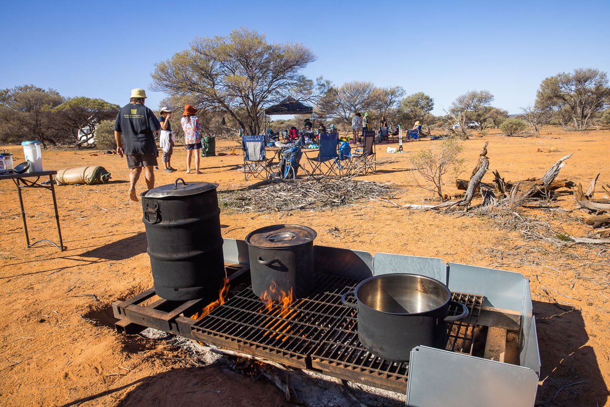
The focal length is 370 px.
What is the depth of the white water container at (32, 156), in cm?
436.7
